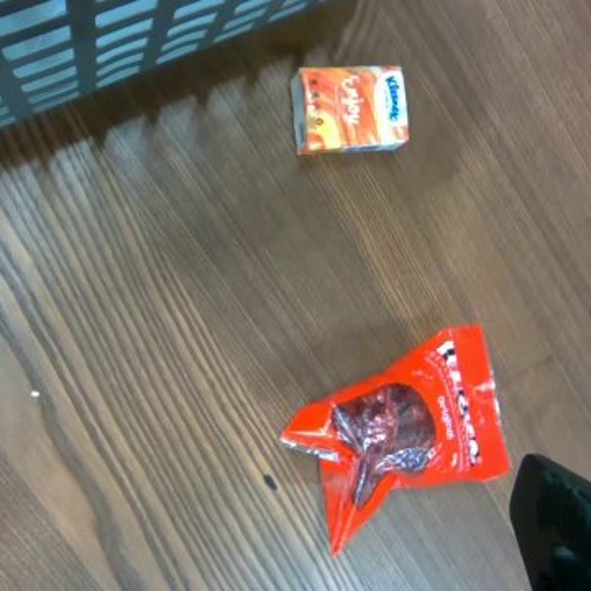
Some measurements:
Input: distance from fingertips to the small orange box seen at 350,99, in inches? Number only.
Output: 12.1
